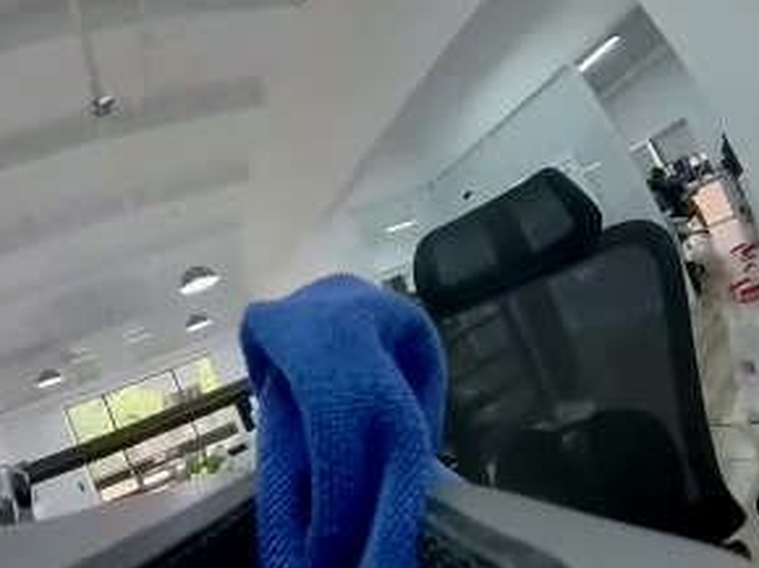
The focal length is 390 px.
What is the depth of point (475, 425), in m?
0.705
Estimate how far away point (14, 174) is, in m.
3.261
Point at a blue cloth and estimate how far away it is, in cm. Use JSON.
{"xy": [344, 357], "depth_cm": 7.9}
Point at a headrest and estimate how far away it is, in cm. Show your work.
Pixel: (540, 226)
Edges: (417, 287), (591, 200)
Apparent size = sqrt((591 - 417)**2 + (287 - 200)**2) = 195 px
Real size ~ 34.6 cm
Distance from the camera = focal length * real size / apparent size = 390 * 34.6 / 195 = 69.2 cm
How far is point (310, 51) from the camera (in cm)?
305.3
